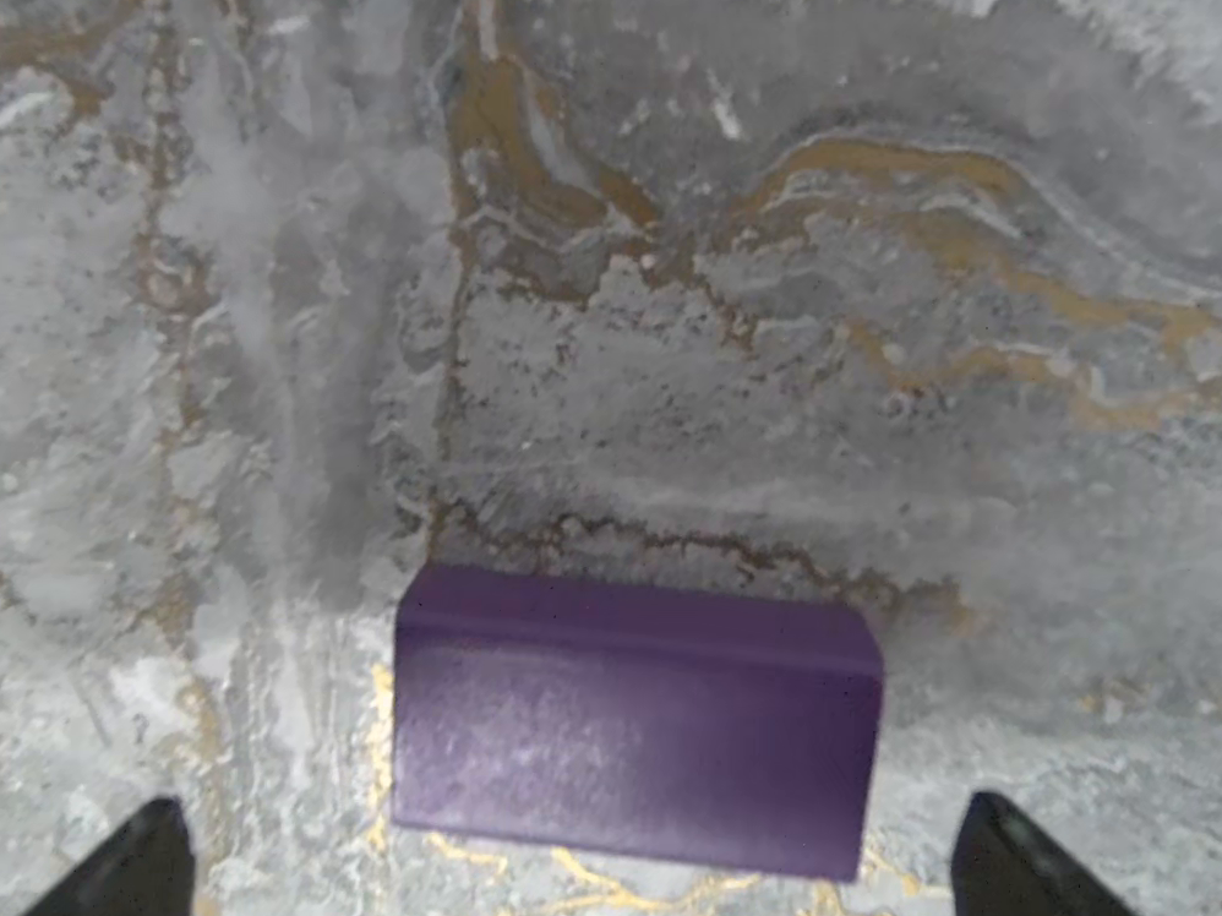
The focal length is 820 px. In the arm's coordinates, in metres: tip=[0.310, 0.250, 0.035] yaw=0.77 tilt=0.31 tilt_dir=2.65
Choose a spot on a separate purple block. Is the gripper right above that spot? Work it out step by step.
Separate purple block: pixel (634, 721)
Spot straight below the gripper: (594, 794)
Gap right in the picture ≈ 0.005 m
Gap up in the picture ≈ 0.009 m
Picture right, in the arm's axes = (cos(yaw), sin(yaw)) = (cos(0.77), sin(0.77)) = (0.718, 0.696)
Picture up, in the arm's axes = (-sin(yaw), cos(yaw)) = (-0.696, 0.718)
Move = gap right × picture right + gap up × picture up = 0.005 × (0.718, 0.696) + 0.009 × (-0.696, 0.718) = (-0.003, 0.010) m
New position = tip + move = (0.310, 0.250) + (-0.003, 0.010) = (0.307, 0.260) m
Distance to move = √((-0.003)² + 0.010²) = 0.010 m
Lined up (within 0.02 m)? 0.010 < 0.02, so yes
